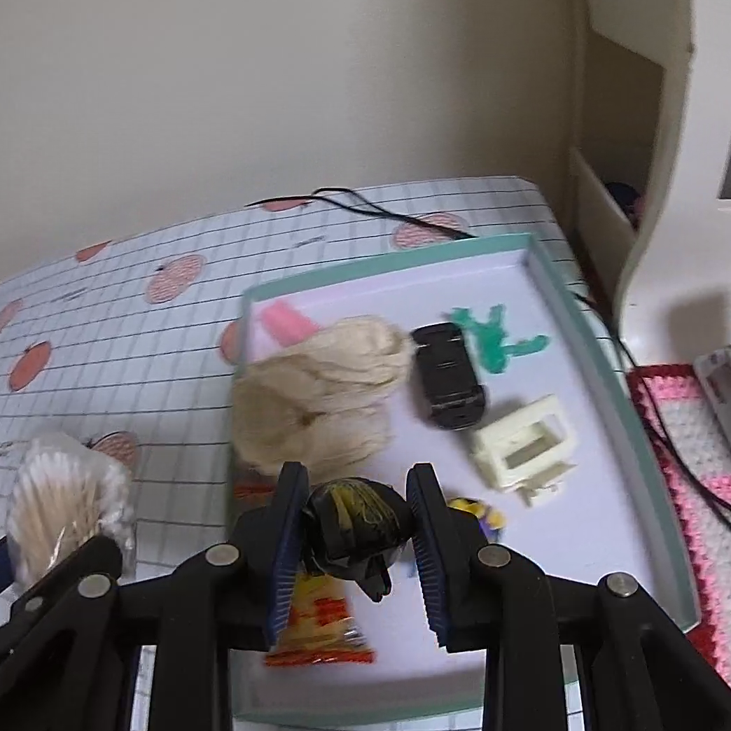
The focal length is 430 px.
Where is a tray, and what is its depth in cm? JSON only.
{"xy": [610, 520], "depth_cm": 19.5}
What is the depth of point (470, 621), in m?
0.065
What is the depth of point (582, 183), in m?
0.421
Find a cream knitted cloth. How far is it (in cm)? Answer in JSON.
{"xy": [311, 403], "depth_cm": 22.0}
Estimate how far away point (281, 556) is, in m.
0.082
